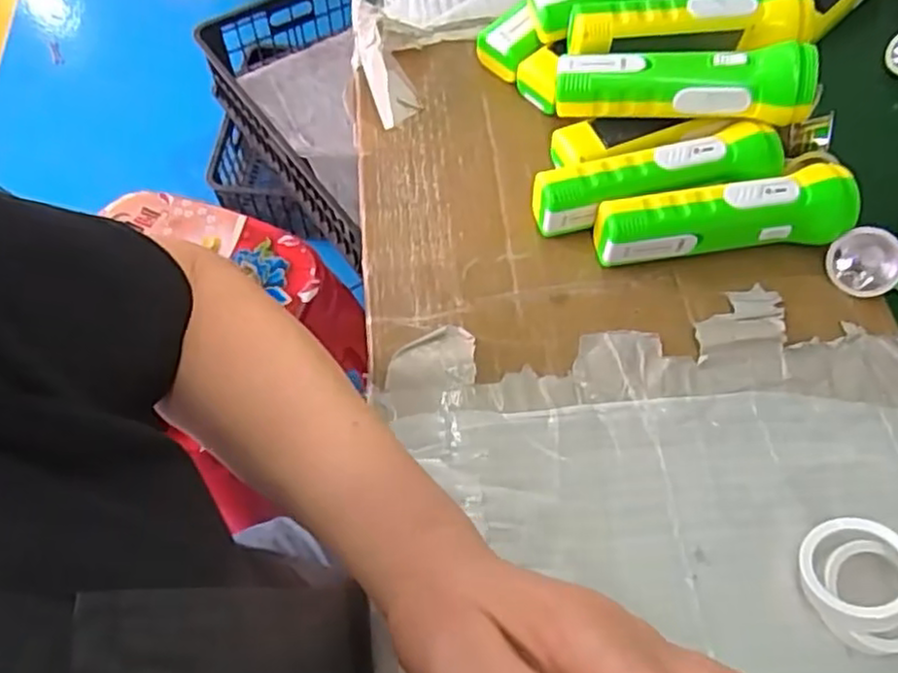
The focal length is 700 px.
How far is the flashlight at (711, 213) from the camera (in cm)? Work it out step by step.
Edges: (594, 248), (859, 195)
True size ≈ 17.0 cm
Apparent size = √((859 - 594)² + (248 - 195)²) = 270 px
Depth = focal length · true size / apparent size = 700 · 17.0 / 270 = 44.1 cm
